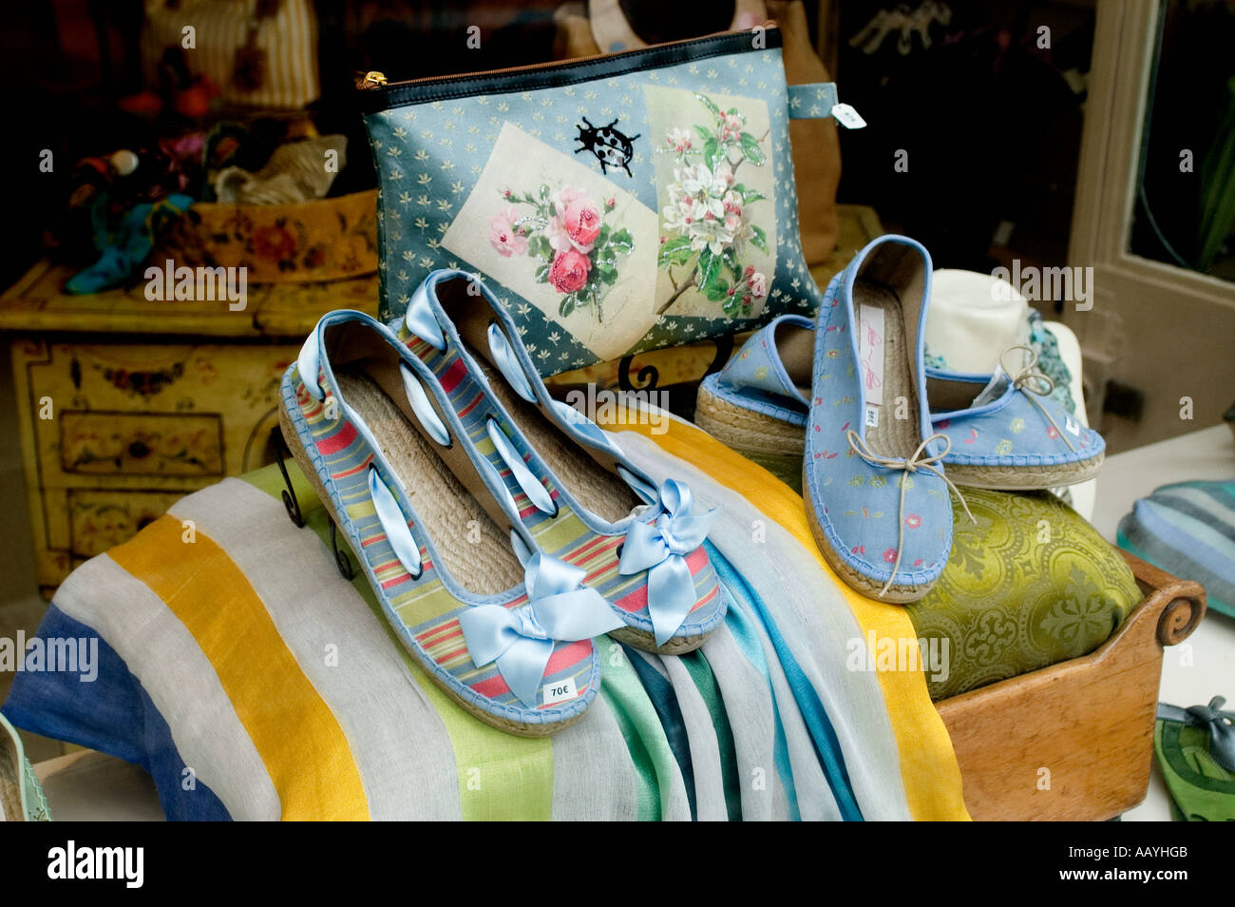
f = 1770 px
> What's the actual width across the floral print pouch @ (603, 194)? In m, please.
Somewhere near 0.245 meters.
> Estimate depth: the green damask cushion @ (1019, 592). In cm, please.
97.5 centimeters, roughly.
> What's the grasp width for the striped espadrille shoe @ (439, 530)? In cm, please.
8.3 centimeters or so.
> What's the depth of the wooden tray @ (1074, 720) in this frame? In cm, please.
That's 100.0 centimeters.
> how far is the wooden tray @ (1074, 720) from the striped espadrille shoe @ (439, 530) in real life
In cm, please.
About 37.4 centimeters, straight-line.
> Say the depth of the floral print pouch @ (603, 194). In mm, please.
The floral print pouch @ (603, 194) sits about 1041 millimeters away.
